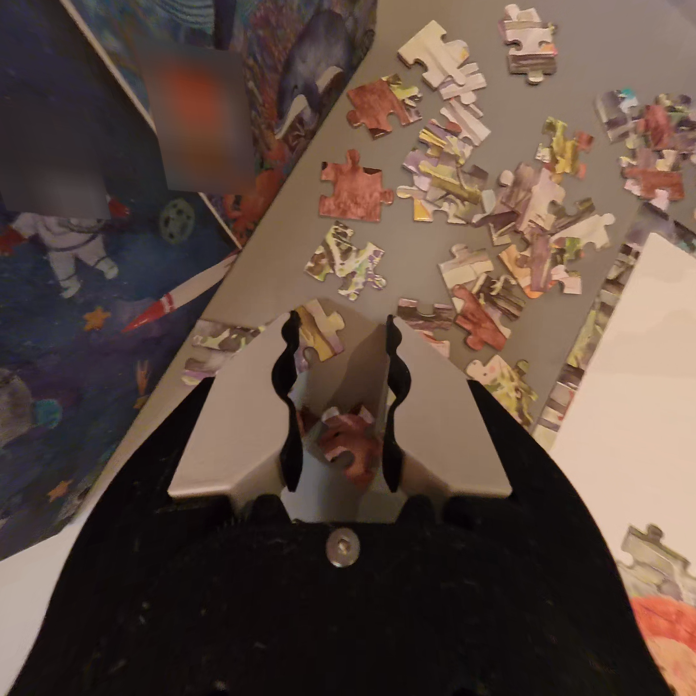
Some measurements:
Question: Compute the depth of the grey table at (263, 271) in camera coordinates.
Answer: 6.0 inches or so.

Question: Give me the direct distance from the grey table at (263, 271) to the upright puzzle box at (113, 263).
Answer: Best guess: 2.7 inches.

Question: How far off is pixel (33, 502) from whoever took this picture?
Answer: About 4.2 inches from the camera.

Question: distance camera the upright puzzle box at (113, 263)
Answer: 3.6 inches or so.

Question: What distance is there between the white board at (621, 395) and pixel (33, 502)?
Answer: Roughly 11.2 inches.

